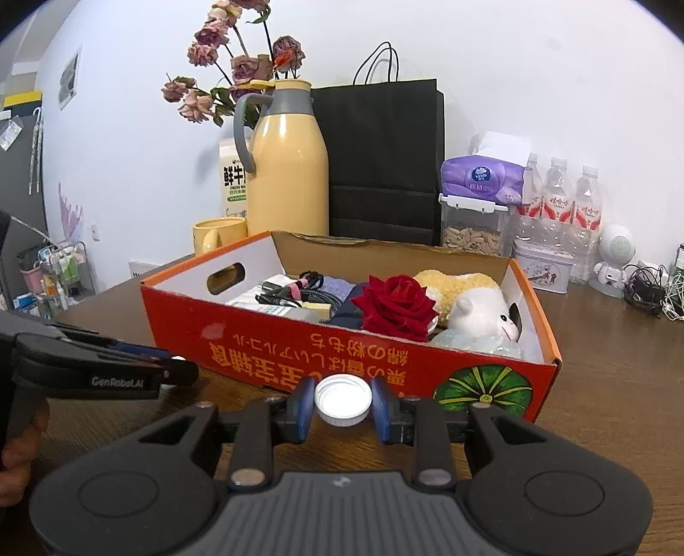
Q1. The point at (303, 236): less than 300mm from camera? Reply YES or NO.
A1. NO

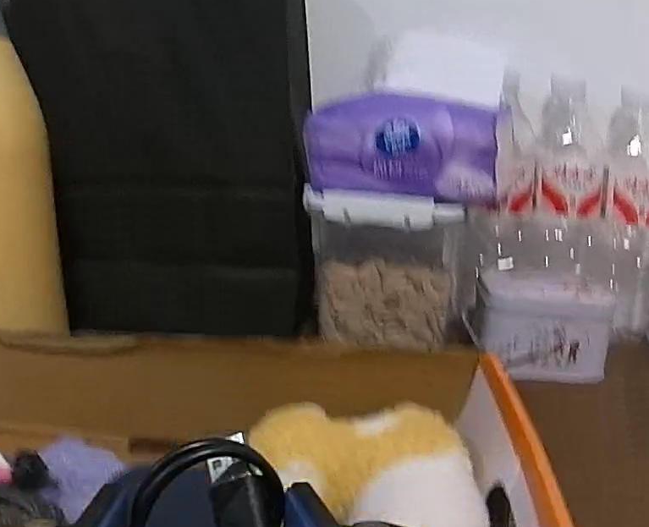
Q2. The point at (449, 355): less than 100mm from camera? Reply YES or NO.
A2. NO

